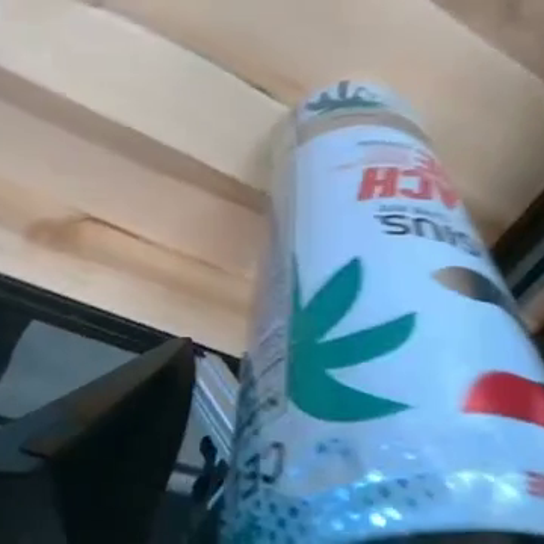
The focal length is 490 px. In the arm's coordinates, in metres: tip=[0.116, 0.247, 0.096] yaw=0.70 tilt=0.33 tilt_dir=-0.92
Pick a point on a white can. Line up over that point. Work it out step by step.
White can: pixel (392, 348)
Spot straight below the gripper: (349, 142)
Error right in the picture ≈ 0.002 m
Error up in the picture ≈ 0.024 m (measured parallel to the ground, though from here the point appears below the landing spot)
Picture right, in the arm's axes = (cos(yaw), sin(yaw)) = (cos(0.70), sin(0.70)) = (0.765, 0.644)
Picture up, in the arm's axes = (-sin(yaw), cos(yaw)) = (-0.644, 0.765)
Move = error right × picture right + error up × picture up = 0.002 × (0.765, 0.644) + 0.024 × (-0.644, 0.765) = (-0.014, 0.020) m
Target = tip + move = (0.116, 0.247) + (-0.014, 0.020) = (0.102, 0.267) m
Length of the move = √((-0.014)² + 0.020²) = 0.024 m
Lined up before the move (within 0.02 m)? 0.024 ≥ 0.02, so no
